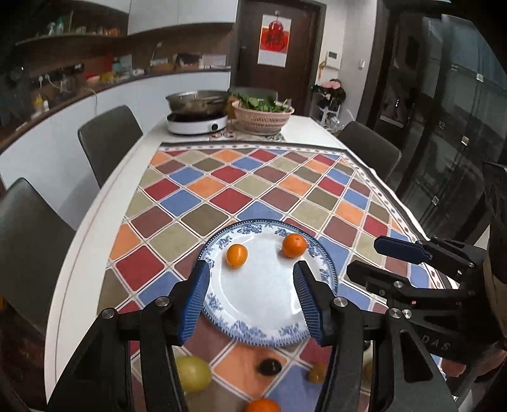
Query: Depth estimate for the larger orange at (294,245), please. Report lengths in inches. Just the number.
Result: 11.6
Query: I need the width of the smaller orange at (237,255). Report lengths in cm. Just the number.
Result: 3.1
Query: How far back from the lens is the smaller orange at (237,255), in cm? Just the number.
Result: 28.0
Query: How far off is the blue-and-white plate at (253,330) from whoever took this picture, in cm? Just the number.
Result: 21.5
